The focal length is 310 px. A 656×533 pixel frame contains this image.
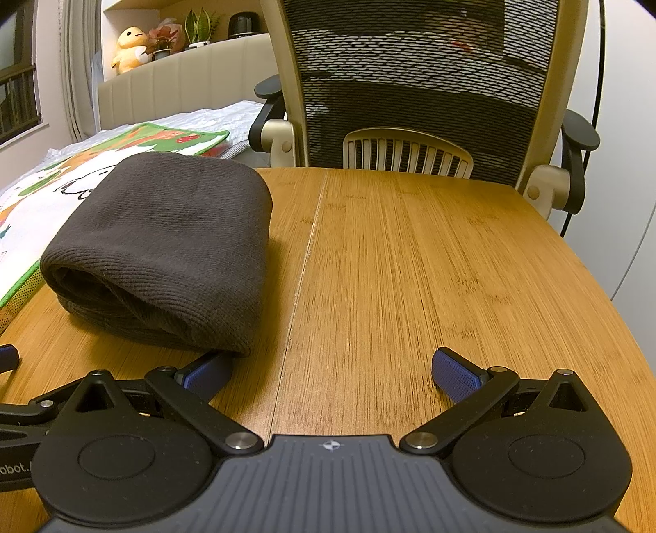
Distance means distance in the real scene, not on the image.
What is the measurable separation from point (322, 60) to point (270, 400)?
45.4cm

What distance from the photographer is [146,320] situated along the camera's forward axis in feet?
0.400

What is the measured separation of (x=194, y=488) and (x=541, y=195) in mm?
468

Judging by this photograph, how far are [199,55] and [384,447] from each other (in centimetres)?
154.7

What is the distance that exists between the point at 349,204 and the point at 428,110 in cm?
20.9

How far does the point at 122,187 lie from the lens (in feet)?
0.483

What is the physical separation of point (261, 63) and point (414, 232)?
1180 mm

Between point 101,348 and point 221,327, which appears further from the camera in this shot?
point 101,348

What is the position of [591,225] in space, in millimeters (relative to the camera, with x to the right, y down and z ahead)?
(786, -160, 671)

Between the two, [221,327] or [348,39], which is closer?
[221,327]

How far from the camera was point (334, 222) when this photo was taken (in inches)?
10.66

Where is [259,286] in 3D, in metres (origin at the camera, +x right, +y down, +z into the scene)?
(-0.035, 0.004, 0.143)

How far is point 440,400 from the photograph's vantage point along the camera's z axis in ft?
0.443

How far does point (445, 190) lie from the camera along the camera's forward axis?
1.112 ft

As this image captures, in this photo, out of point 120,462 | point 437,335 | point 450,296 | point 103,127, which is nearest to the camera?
point 120,462

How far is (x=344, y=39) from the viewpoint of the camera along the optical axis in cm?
33.7

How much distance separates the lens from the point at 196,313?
0.356 feet

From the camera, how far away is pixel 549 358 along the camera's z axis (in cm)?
14.9

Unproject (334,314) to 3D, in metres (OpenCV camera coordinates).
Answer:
(0.001, 0.022, 0.182)

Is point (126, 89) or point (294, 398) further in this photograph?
point (126, 89)

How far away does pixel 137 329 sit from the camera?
15.4cm

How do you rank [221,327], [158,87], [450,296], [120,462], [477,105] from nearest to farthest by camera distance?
[120,462], [221,327], [450,296], [477,105], [158,87]

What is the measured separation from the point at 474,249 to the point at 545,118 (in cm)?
26.7
